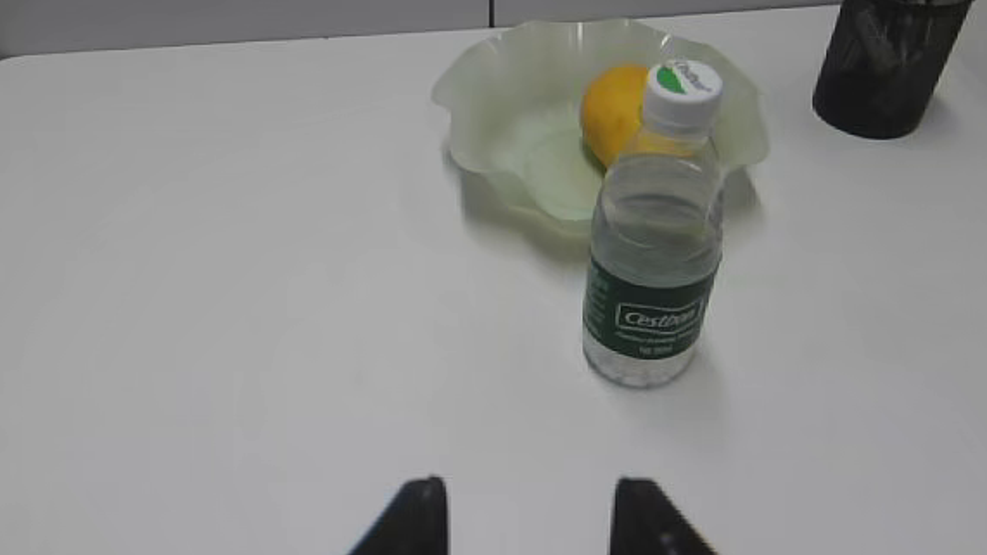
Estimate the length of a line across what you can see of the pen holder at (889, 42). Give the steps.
Real span ≈ 7.4 cm
Opposite edges: (835, 28), (944, 61)
Apparent span = √((944 − 835)² + (61 − 28)²) = 114 px
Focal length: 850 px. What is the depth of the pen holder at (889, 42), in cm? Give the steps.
Distance from the camera = focal length × real span ÷ apparent span = 850 × 7.4 ÷ 114 = 55.2 cm
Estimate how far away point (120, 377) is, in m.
0.446
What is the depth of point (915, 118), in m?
0.607
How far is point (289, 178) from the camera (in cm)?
56.2
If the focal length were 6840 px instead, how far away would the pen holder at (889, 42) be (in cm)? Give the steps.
Distance from the camera = focal length × real span ÷ apparent span = 6840 × 7.4 ÷ 114 = 444.0 cm
